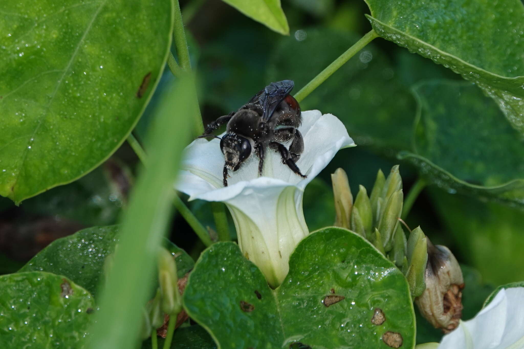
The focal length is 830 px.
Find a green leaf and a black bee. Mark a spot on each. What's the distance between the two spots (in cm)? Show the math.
Green leaf: at (90, 257), depth ≈ 19.7 cm
Black bee: at (262, 129), depth ≈ 20.5 cm
Offset across the image ≈ 5.1 cm
Depth offset = 20.5 − 19.7 = 0.8 cm
Straight-line distance = √(offset across the image² + depth offset²) = √(5.1² + 0.8²) = 5.2 cm
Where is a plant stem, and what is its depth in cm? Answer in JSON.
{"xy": [176, 199], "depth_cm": 19.8}
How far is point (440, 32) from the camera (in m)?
0.199
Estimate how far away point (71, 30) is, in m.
0.179
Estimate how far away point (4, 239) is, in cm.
25.3
